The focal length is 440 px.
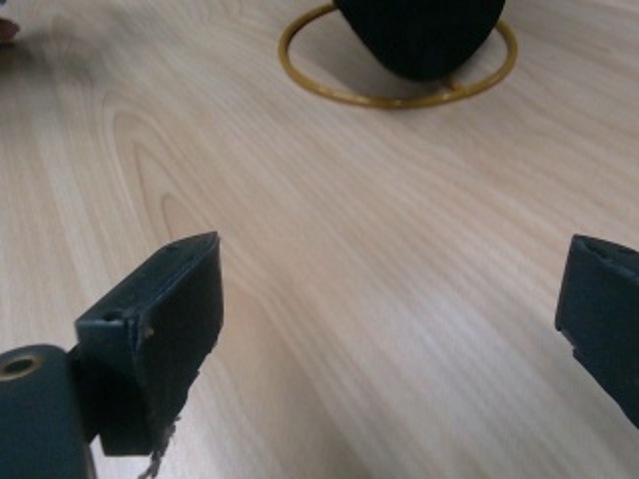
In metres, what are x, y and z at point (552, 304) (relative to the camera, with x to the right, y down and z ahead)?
(0.087, 0.024, 0.156)

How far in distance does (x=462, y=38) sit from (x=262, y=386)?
0.677 ft

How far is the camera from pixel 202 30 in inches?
13.11

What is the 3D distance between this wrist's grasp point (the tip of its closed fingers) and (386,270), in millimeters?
62

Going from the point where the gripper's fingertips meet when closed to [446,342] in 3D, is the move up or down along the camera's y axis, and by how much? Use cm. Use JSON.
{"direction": "down", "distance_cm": 3.0}

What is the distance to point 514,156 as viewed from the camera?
211mm

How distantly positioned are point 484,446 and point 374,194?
114 millimetres

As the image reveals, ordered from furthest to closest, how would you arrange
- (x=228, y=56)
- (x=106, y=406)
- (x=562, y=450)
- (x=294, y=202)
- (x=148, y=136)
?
(x=228, y=56) → (x=148, y=136) → (x=294, y=202) → (x=562, y=450) → (x=106, y=406)

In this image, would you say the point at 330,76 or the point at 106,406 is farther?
the point at 330,76

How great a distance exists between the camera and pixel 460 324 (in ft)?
0.505

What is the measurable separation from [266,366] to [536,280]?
0.107 m

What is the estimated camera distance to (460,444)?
0.128 metres

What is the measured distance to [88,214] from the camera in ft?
0.686

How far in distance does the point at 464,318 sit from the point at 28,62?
0.342 metres

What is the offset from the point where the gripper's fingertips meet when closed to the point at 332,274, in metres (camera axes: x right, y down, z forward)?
(-0.011, 0.007, 0.062)

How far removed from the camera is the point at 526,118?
0.758 ft

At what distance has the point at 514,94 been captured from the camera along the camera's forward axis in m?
0.247

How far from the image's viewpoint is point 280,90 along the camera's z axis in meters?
0.268

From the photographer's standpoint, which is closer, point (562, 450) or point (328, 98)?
point (562, 450)

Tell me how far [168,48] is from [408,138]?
7.81 inches

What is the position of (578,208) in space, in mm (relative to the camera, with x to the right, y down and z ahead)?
(115, -14, 185)

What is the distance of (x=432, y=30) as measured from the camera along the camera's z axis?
8.34 inches

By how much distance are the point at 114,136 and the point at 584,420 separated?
10.10 inches

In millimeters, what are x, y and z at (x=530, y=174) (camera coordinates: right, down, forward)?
(101, -31, 202)

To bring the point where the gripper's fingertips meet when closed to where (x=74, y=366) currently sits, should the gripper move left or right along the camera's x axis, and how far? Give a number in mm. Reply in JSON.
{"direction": "left", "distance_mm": 52}

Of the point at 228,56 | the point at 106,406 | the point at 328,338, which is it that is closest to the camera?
the point at 106,406

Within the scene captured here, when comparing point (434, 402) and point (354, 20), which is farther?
point (354, 20)
